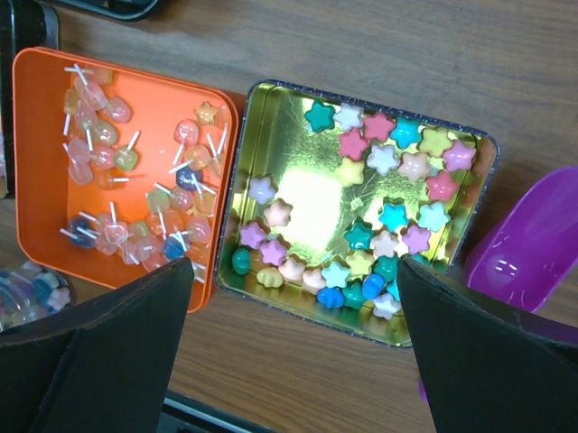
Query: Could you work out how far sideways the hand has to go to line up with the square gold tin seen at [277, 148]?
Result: 0.014 m left.
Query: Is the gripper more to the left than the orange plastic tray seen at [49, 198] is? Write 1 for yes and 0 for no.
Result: 0
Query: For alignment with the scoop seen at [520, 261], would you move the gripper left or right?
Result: Right.
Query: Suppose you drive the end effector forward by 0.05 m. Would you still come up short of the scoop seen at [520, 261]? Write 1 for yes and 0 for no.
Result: 1
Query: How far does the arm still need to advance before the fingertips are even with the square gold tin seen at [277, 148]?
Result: 0.156 m.
